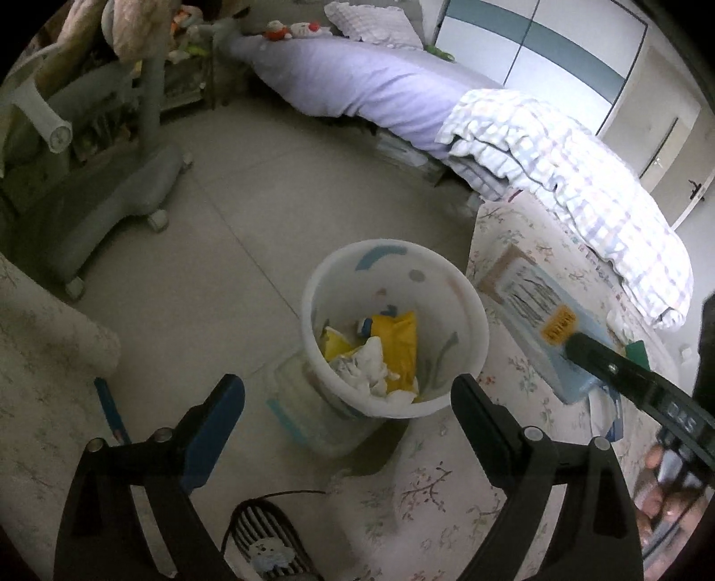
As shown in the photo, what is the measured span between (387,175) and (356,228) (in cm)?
31.6

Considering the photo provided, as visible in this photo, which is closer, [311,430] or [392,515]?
[392,515]

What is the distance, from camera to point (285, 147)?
89.0 cm

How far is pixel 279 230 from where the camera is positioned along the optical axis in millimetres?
681

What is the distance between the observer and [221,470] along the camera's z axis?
382mm

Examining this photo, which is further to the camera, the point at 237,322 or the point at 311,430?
the point at 237,322

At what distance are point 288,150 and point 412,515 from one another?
1050mm

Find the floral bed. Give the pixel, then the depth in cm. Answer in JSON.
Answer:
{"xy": [447, 499], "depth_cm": 16.5}

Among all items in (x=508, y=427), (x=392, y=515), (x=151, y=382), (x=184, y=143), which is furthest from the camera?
(x=184, y=143)

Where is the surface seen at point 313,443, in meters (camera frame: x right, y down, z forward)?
(-0.050, 0.198, 0.347)

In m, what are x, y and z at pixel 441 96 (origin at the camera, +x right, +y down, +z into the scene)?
(0.230, -0.508, 0.516)

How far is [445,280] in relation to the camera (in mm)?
300

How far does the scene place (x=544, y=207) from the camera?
1.345 feet

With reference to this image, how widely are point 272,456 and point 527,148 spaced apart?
28.83 inches

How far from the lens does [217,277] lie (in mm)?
576

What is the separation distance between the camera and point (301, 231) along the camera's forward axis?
69.3cm

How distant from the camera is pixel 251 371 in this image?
0.494 meters

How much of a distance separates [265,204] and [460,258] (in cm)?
58.4
